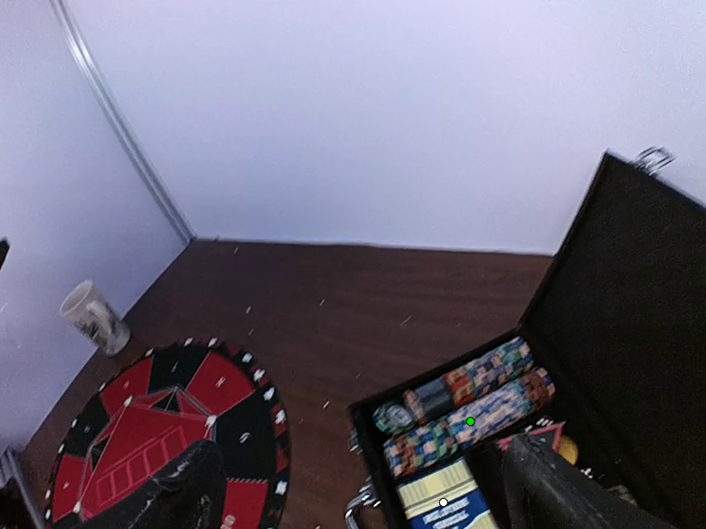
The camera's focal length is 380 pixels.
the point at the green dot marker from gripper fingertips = 24.6 centimetres
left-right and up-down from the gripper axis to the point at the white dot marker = 7.0 centimetres to the right; 20.5 centimetres down
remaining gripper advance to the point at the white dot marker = 10.2 centimetres
